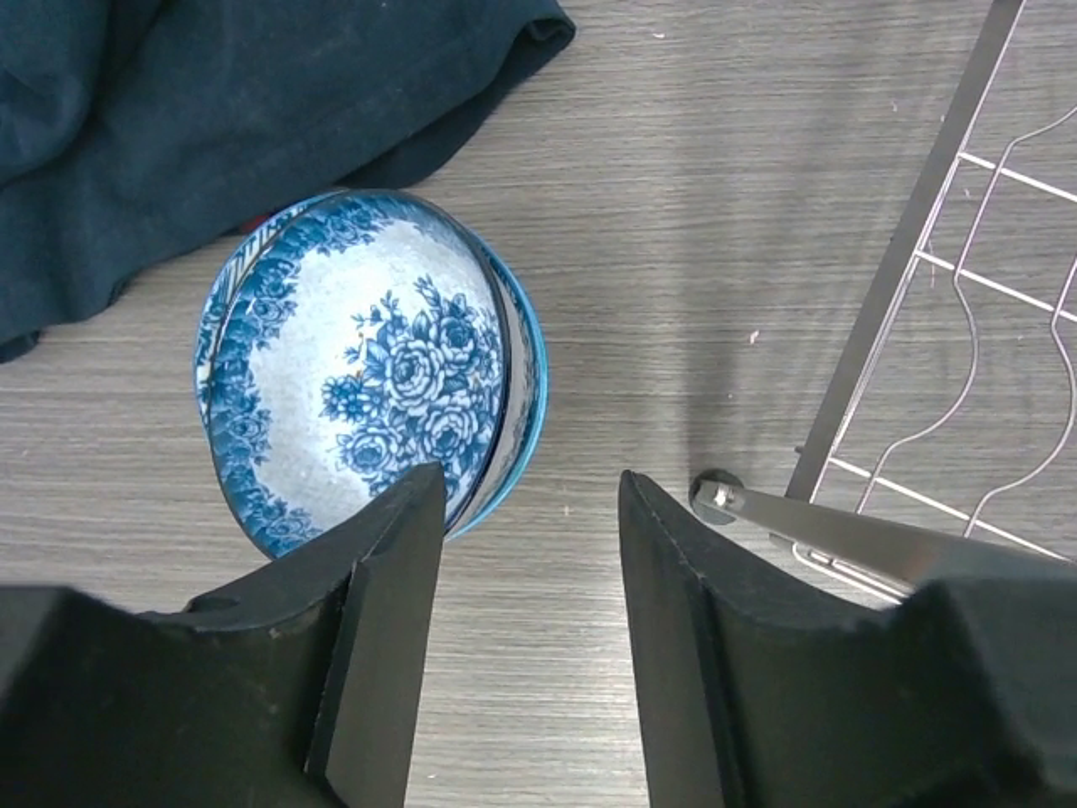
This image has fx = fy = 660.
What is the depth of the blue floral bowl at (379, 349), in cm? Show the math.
Actual span ≈ 11.7 cm
Edge pixels: (196, 387), (543, 347)
Apparent span = √((543 - 196)² + (387 - 347)²) = 349 px
Distance from the camera = focal length × actual span / apparent span = 660 × 11.7 / 349 = 22.1 cm
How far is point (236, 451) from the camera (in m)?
0.22
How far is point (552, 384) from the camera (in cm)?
29.5
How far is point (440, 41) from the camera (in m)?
0.27
